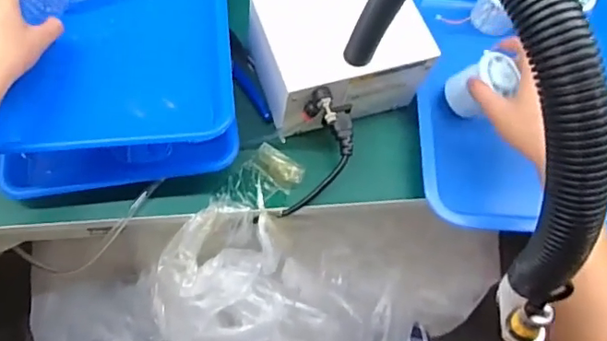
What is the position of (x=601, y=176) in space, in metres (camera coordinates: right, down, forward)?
(0.141, 0.002, 0.272)

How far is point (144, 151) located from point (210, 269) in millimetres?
144

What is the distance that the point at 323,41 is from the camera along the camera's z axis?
20.08 inches

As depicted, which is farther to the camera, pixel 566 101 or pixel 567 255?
pixel 567 255

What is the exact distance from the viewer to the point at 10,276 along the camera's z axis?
104.5 cm

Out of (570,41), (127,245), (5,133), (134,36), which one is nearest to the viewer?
(570,41)

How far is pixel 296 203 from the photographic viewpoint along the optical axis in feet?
1.80

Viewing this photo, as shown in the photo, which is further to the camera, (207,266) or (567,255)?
(207,266)

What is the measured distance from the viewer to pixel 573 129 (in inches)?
10.41

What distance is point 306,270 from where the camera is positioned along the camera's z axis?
2.136 feet

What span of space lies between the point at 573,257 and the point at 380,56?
269mm

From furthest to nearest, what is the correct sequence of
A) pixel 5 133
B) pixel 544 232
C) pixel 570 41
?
pixel 5 133
pixel 544 232
pixel 570 41

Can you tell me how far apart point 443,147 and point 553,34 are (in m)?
0.36

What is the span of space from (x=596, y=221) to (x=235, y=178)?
34.7cm

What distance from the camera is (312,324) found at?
1.814ft

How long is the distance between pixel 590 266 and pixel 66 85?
0.49 meters

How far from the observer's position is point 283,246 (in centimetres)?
58.9

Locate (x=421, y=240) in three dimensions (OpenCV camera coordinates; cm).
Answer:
(15.6, 9.4, 73.6)

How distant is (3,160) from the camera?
496 millimetres

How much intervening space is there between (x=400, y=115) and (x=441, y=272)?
0.27m

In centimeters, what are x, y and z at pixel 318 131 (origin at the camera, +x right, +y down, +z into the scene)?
(1.5, -4.4, 58.1)

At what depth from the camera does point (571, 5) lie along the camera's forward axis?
0.838ft

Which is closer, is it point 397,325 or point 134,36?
point 134,36
